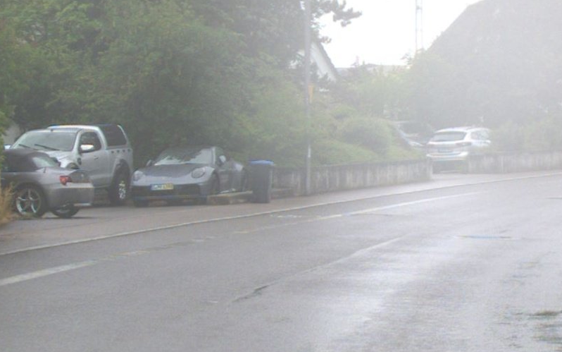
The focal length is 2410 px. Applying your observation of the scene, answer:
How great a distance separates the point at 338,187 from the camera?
59110 mm

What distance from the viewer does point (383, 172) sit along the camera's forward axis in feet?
209

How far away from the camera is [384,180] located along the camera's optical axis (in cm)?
6353

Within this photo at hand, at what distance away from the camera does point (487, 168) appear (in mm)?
77184

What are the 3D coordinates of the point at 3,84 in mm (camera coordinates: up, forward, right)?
(1194, 31617, -3641)

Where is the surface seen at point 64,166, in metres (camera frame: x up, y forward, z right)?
(0.18, 44.61, -4.00)

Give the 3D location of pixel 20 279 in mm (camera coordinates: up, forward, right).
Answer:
(-1075, 25142, -2717)

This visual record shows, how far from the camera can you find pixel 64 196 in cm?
4435

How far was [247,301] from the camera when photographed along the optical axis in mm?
22455

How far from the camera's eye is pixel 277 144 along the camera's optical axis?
57.0 metres

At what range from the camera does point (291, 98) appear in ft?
190

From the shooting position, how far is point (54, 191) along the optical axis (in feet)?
145
